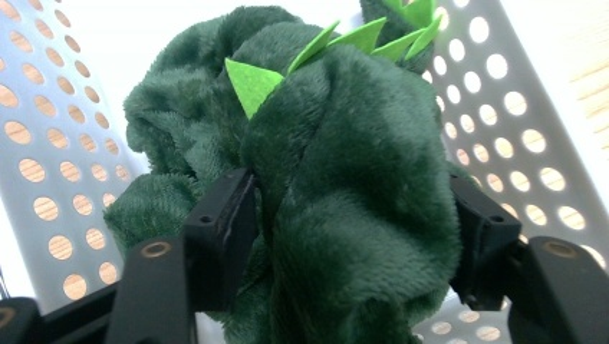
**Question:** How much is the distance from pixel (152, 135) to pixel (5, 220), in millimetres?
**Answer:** 56 millimetres

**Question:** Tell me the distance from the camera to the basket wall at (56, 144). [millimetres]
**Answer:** 120 millimetres

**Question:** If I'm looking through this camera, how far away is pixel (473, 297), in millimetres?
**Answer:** 73 millimetres

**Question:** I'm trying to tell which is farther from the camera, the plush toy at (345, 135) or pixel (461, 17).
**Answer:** pixel (461, 17)

